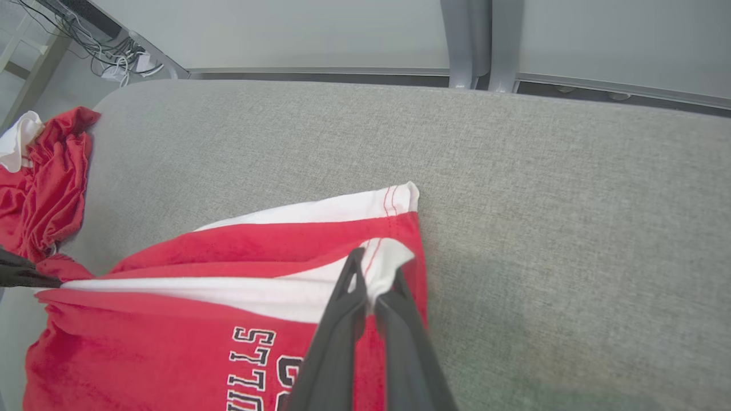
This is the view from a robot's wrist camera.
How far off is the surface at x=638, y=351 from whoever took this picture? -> About 110 mm from the camera.
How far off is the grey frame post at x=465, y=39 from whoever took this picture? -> About 421 mm from the camera.
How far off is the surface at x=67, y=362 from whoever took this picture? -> About 186 mm from the camera.
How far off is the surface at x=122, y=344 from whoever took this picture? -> About 178 mm from the camera.
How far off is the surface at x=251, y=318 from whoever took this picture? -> About 153 mm from the camera.
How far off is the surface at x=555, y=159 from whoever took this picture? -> About 150 mm from the camera.
